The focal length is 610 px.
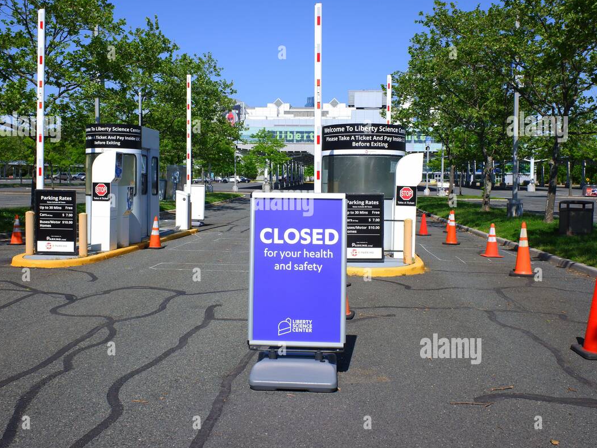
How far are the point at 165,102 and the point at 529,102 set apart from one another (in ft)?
63.2

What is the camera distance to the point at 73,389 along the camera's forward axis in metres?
5.26

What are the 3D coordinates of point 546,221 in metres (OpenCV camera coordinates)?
(8.43, -0.10, 21.05)

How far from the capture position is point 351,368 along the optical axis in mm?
6042

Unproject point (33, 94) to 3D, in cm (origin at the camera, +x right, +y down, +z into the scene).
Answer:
(-901, -441, 2060)

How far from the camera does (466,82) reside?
28.6 m

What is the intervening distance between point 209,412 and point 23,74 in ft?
63.7

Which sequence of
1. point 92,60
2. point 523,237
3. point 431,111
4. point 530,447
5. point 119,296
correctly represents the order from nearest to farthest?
point 530,447
point 119,296
point 523,237
point 92,60
point 431,111

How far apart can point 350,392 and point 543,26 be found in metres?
19.0

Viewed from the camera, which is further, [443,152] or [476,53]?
[443,152]

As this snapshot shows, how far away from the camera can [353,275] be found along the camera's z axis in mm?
11869

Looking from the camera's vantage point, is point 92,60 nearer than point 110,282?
No

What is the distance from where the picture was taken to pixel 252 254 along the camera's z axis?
582 centimetres

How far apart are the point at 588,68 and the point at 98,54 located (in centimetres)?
1661

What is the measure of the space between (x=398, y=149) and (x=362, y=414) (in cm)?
970

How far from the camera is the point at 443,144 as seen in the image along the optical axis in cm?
3692

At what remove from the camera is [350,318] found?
8107 mm

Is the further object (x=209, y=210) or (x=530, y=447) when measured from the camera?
(x=209, y=210)

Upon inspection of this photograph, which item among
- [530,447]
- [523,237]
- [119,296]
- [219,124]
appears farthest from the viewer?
[219,124]

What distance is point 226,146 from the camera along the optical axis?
157ft

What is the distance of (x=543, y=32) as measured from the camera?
2061 centimetres

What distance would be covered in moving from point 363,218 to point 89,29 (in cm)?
1496

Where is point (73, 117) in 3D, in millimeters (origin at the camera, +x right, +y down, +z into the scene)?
(-8366, -3950, 22551)
